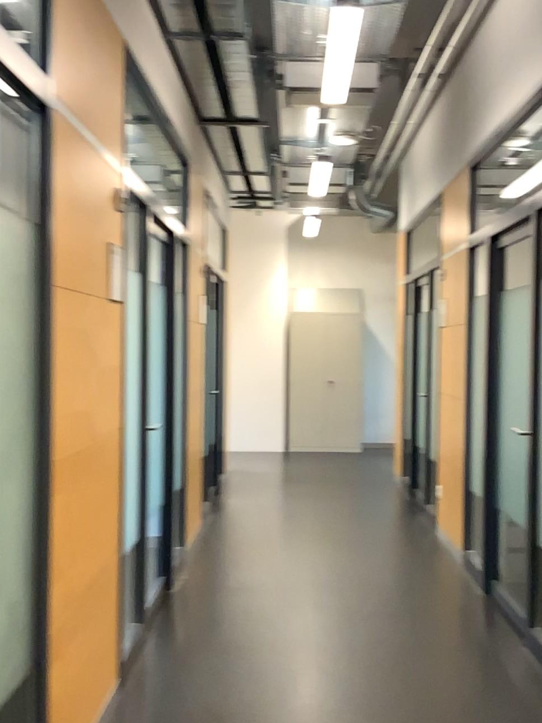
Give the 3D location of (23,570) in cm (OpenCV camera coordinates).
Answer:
(-68, 57, 248)

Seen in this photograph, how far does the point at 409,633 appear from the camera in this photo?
4418 millimetres

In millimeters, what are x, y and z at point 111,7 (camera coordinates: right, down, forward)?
(-567, -1260, 3230)

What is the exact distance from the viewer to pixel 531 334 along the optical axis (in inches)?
168

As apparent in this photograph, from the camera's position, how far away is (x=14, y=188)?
2.42m

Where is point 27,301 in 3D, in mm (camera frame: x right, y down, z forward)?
(-676, -167, 2526)

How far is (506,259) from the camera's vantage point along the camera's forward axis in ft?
15.4

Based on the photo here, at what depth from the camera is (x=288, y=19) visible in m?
4.97

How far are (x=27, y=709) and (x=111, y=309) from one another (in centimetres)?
145

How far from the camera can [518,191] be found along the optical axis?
4.24 meters

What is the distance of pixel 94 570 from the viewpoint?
126 inches

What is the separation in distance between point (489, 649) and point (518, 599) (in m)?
0.41

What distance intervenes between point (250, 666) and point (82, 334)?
1.75 m

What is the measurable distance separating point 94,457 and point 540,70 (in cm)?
252

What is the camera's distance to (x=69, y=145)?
288cm

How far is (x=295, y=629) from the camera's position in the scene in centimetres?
446
